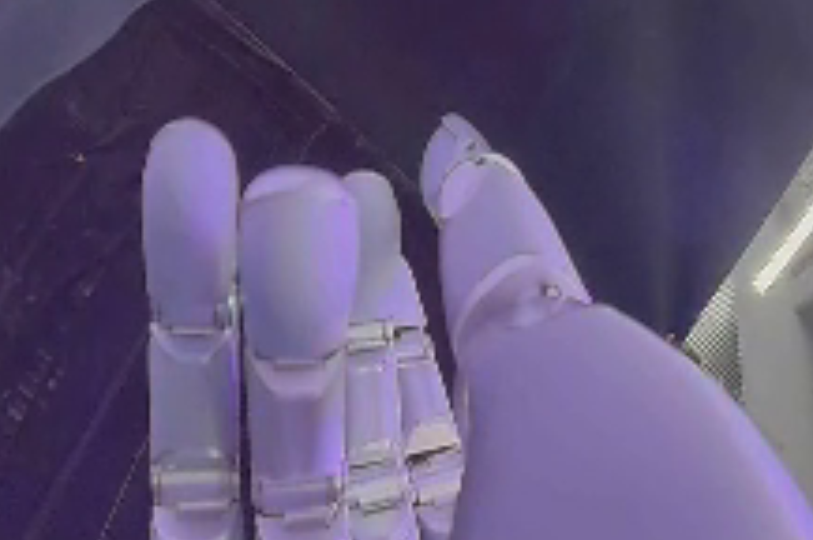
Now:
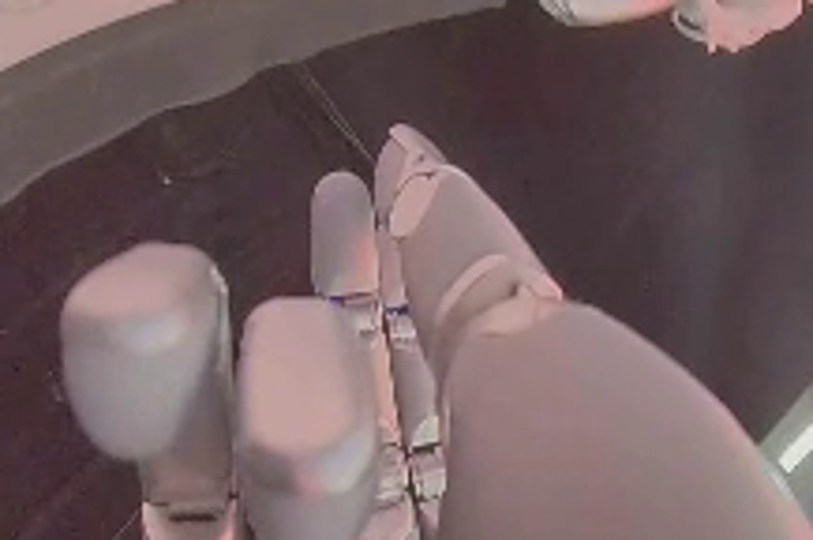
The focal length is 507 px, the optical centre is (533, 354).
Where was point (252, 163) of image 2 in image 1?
[167, 108]
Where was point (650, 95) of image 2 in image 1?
out of view
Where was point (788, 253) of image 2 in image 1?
[738, 73]
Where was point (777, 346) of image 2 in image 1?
[737, 170]
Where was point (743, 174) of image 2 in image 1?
out of view
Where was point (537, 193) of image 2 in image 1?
[468, 58]
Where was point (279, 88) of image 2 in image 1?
[181, 22]
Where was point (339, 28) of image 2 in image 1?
out of view
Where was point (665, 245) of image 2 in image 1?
[608, 86]
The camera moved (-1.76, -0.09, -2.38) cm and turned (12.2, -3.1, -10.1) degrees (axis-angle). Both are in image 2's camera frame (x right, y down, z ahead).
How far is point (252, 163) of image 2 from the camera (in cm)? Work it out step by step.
In image 1: (167, 108)
Lens distortion: too large to triangulate
Depth by eye: about 74.4 cm
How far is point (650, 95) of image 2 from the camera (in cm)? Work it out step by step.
In image 1: out of view, so can't triangulate
Depth by eye: about 87.6 cm
